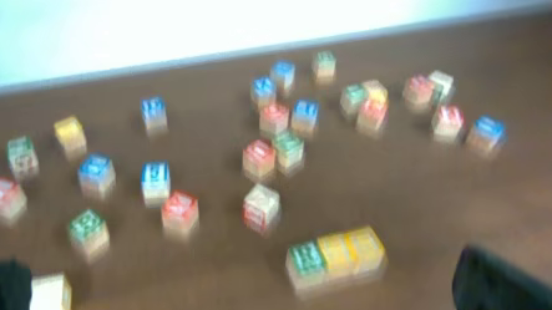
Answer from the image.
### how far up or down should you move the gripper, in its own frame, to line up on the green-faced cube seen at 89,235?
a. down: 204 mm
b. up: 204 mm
a.

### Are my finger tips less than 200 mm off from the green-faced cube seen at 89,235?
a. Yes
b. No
b.

